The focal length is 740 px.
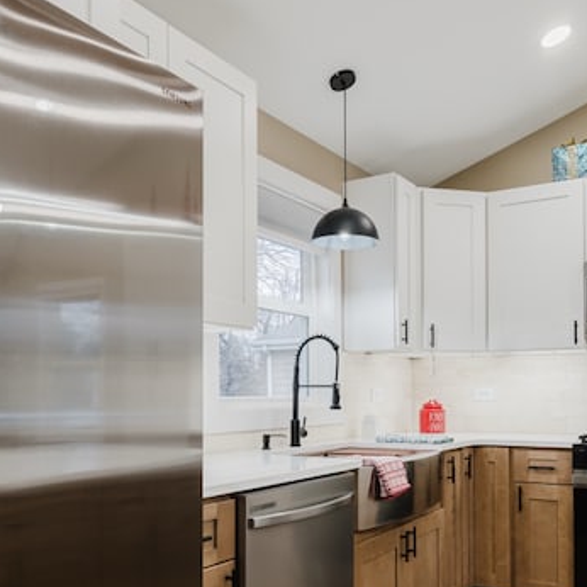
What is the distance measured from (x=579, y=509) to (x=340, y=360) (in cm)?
147

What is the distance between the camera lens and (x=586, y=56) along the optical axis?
392 cm

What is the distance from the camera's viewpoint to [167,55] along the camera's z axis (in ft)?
7.70

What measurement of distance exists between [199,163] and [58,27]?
42 cm

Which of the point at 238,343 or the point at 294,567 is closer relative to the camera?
the point at 294,567

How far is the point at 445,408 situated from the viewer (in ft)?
15.4

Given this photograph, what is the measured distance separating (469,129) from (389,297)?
44.4 inches

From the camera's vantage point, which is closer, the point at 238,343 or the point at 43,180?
the point at 43,180

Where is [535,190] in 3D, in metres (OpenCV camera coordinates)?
(1.40, -0.59, 4.23)

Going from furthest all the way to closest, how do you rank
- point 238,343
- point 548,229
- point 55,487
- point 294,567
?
point 548,229
point 238,343
point 294,567
point 55,487

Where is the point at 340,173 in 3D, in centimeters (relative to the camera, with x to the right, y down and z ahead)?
(27, -67, 423)

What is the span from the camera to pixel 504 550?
150 inches

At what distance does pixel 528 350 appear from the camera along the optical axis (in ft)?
13.8

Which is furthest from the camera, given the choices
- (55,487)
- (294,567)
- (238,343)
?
(238,343)

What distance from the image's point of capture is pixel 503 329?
168 inches

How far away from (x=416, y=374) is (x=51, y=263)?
3.77 metres

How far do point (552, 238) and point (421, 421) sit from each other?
1314mm

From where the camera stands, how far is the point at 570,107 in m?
4.38

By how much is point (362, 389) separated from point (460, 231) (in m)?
1.10

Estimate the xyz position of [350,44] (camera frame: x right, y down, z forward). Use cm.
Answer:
(26, -111, 338)

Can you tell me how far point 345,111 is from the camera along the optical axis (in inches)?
151

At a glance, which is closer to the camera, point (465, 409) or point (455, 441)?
point (455, 441)

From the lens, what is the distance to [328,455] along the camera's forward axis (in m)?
3.46
